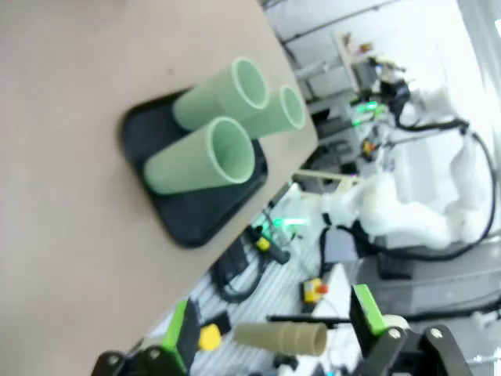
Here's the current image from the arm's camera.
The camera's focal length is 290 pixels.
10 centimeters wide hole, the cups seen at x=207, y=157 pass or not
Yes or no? Yes.
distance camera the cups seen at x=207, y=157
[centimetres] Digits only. 33.4
